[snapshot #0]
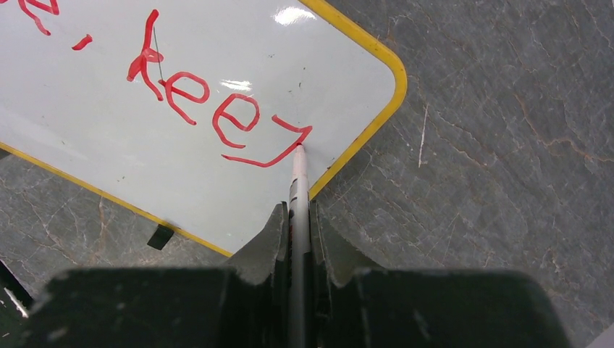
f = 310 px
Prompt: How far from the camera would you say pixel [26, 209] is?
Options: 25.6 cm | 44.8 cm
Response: 25.6 cm

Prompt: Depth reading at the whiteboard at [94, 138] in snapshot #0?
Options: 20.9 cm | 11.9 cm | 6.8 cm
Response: 20.9 cm

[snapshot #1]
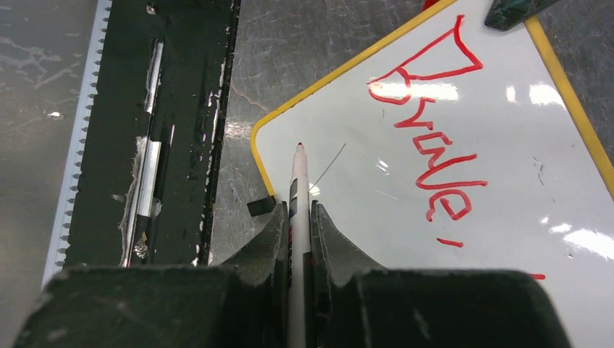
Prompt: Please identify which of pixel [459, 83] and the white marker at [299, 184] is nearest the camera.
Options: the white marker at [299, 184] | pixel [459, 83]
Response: the white marker at [299, 184]

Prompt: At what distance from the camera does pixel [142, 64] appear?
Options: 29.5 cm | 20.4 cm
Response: 29.5 cm

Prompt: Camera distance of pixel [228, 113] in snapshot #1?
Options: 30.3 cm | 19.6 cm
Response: 30.3 cm

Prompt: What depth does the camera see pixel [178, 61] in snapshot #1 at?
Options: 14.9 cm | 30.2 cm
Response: 30.2 cm

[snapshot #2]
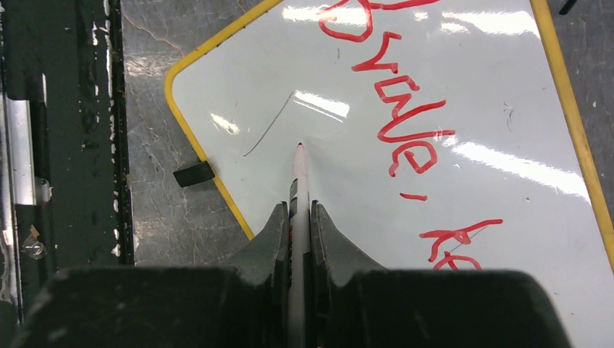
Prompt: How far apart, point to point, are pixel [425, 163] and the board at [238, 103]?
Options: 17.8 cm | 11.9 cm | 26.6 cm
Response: 11.9 cm

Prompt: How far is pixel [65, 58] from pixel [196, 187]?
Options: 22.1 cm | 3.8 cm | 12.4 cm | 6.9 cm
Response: 12.4 cm

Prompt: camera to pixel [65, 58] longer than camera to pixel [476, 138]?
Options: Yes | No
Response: Yes

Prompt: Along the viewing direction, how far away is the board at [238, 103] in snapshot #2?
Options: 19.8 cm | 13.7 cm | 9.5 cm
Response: 19.8 cm

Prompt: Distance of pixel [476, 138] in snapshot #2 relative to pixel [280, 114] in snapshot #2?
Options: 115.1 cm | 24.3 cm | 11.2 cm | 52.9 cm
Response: 11.2 cm

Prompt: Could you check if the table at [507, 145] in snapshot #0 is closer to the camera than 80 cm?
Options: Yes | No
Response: Yes

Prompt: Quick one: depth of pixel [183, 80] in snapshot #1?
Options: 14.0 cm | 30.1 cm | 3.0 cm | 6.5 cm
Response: 30.1 cm

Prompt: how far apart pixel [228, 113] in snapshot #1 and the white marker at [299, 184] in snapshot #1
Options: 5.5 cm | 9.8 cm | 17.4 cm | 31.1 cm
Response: 17.4 cm

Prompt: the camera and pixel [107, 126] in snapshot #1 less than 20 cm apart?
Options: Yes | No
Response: No

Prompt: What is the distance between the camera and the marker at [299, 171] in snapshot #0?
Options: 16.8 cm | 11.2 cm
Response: 16.8 cm

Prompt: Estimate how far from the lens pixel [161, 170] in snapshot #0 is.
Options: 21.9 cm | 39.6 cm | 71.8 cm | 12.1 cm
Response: 21.9 cm

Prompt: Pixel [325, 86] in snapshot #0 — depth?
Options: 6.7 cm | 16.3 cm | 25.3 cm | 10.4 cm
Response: 16.3 cm

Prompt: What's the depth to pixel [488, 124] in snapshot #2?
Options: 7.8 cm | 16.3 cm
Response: 16.3 cm

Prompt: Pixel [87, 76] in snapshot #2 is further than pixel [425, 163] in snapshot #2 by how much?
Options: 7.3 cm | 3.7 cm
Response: 3.7 cm

